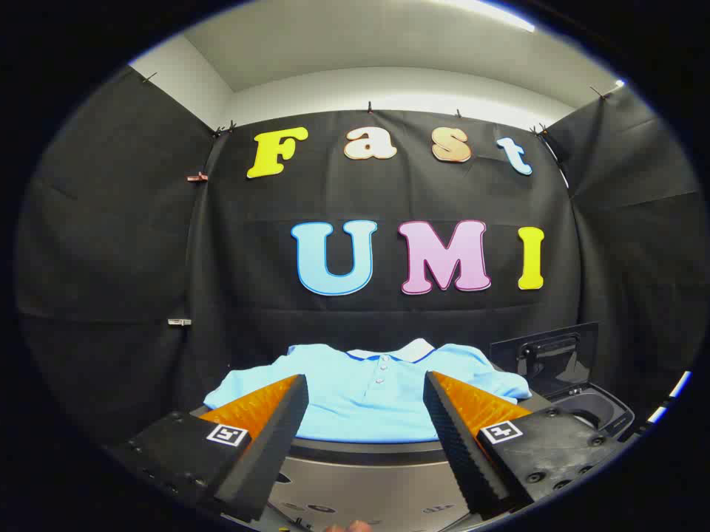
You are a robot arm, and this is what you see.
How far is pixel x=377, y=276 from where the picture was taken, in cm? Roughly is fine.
88 cm, roughly.

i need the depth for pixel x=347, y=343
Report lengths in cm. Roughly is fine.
Maybe 84 cm.

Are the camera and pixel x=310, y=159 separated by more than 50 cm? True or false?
True.

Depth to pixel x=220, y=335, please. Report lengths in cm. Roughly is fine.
I'd say 85 cm.

